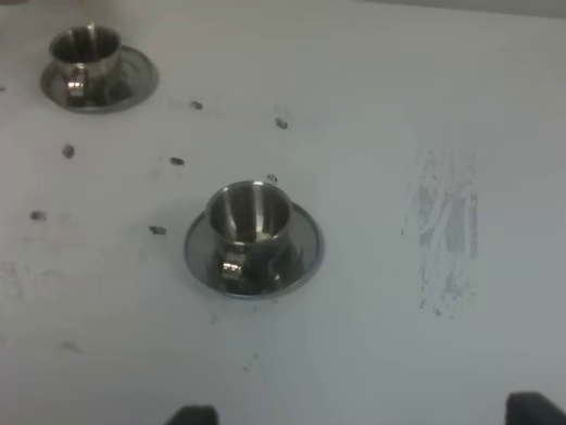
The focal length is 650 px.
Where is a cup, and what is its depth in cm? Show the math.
Position in the image: (85, 53)
Opposite edges: (78, 27), (104, 90)
Apparent span = sqrt((104 - 78)^2 + (90 - 27)^2) = 68 px
True span: about 6.2 cm
Distance = focal length * true span / apparent span = 650 * 6.2 / 68 = 59.3 cm
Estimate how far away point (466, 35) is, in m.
0.662
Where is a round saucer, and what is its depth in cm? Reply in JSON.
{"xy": [298, 263], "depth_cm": 45.0}
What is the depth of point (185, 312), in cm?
43.3
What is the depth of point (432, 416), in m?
0.392
